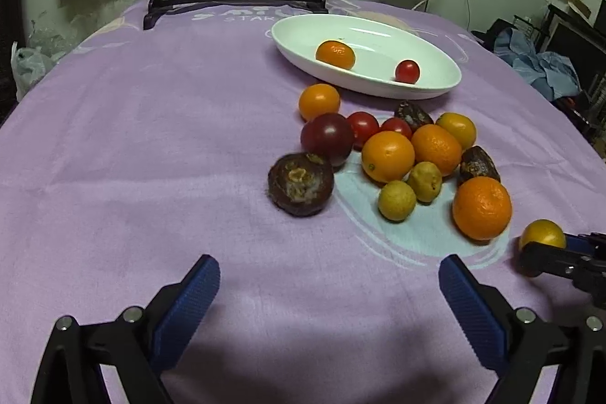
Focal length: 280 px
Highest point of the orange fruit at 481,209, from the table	3 cm
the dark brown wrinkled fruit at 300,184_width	4 cm
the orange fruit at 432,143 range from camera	20 cm
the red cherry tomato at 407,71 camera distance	30 cm
